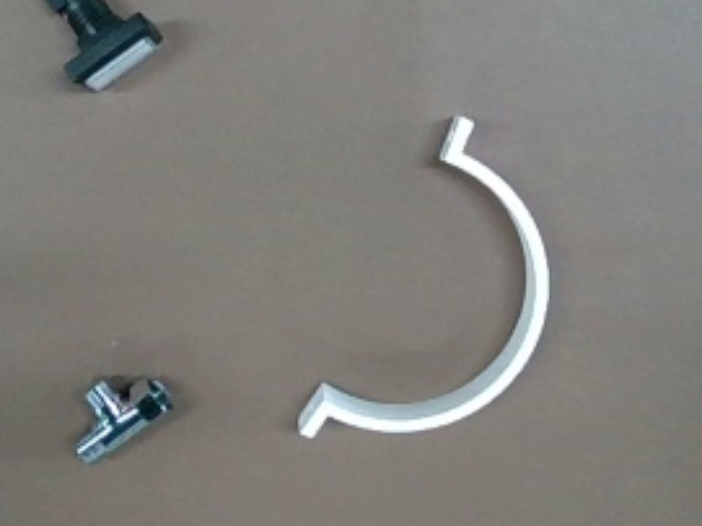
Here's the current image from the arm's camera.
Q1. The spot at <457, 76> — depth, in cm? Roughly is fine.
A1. The spot at <457, 76> sits about 55 centimeters away.

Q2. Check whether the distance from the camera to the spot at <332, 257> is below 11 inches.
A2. no

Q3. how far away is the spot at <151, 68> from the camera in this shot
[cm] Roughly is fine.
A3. Its depth is about 54 centimeters.

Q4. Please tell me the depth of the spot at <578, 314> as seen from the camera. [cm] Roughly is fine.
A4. Roughly 58 centimeters from the viewpoint.

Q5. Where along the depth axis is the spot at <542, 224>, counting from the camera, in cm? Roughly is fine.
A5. Roughly 57 centimeters.

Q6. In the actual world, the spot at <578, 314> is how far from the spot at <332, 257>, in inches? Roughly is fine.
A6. 6 inches or so.

